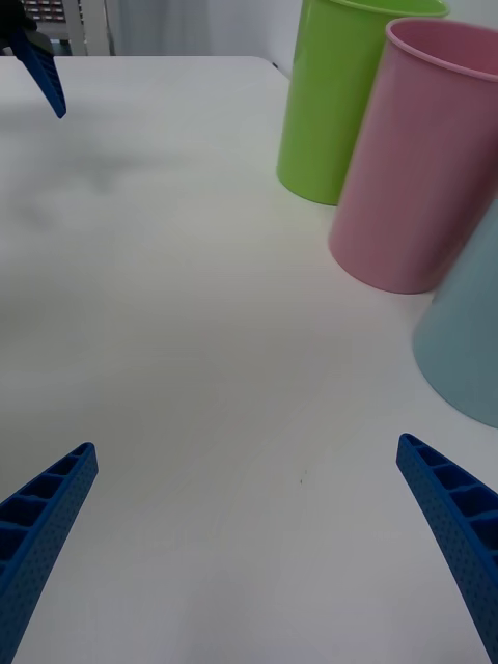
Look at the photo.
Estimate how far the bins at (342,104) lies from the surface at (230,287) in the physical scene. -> About 249mm.
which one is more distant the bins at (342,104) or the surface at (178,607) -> The bins at (342,104).
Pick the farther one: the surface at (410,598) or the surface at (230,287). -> The surface at (230,287).
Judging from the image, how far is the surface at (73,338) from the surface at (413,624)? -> About 339mm.
